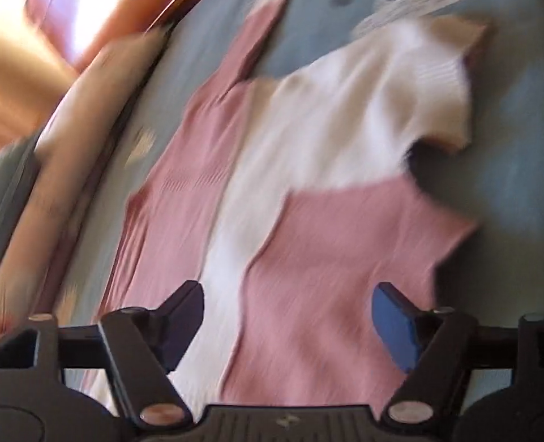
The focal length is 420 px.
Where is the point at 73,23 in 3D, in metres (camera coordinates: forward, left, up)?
(1.369, 0.775, 0.746)

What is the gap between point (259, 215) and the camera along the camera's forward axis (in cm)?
35.2

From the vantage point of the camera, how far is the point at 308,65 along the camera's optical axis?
1.268 ft

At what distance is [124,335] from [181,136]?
521 millimetres

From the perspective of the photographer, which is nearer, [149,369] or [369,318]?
[149,369]

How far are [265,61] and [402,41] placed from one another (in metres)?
0.23

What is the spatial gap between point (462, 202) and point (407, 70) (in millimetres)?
120

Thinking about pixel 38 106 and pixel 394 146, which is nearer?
pixel 394 146

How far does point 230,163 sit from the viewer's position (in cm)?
43.0

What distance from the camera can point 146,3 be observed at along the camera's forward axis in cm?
114.2

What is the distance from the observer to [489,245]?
19.1 centimetres

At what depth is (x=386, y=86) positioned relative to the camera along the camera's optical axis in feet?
0.96

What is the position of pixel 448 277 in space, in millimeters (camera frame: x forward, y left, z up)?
(201, -90, -30)

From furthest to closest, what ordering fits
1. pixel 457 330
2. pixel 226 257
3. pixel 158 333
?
pixel 226 257 → pixel 158 333 → pixel 457 330

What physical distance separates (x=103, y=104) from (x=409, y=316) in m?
1.08

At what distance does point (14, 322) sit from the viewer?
83.8 cm

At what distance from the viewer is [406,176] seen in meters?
0.24

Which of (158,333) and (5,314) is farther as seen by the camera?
(5,314)

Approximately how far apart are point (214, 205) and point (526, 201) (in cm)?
30.2

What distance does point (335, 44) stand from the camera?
0.38 metres

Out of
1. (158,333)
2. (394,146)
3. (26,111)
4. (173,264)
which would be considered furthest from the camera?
(26,111)

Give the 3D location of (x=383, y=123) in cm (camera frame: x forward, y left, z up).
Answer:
(28.0, -7.7, 6.7)

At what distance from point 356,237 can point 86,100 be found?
38.87 inches
